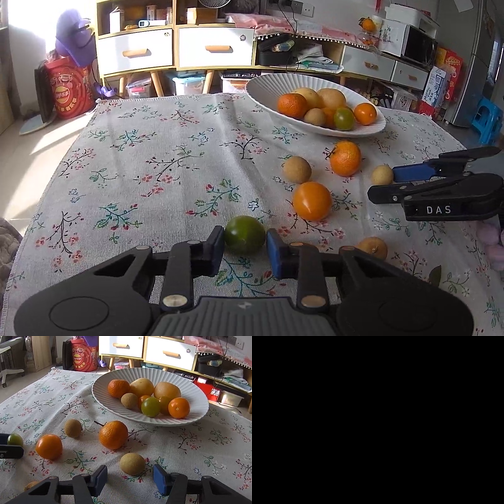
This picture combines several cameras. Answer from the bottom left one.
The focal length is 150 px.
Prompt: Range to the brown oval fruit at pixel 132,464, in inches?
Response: That's 5.9 inches.

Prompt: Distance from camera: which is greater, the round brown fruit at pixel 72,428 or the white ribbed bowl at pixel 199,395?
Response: It's the white ribbed bowl.

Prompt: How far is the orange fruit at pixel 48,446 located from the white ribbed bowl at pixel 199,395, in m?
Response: roughly 0.264 metres

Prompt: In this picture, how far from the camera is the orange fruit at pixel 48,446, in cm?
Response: That's 15.5 centimetres.

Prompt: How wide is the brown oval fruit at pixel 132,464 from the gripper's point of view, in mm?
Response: 27 millimetres wide.

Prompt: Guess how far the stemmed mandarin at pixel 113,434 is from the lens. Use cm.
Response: Approximately 16.9 centimetres.

